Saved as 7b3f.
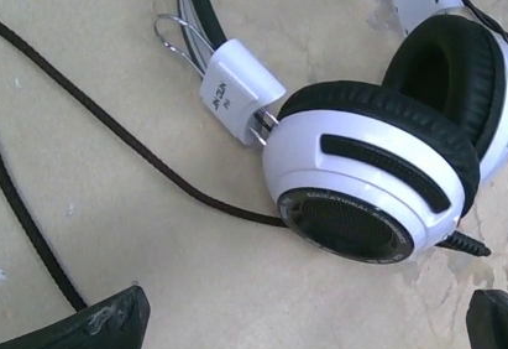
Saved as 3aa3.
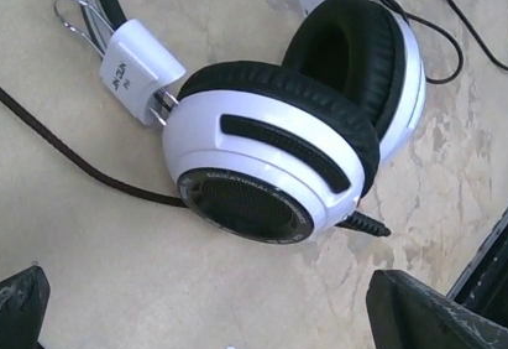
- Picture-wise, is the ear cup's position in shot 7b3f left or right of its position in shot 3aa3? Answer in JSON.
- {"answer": "right"}
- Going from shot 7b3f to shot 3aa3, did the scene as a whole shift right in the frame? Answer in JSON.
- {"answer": "no"}
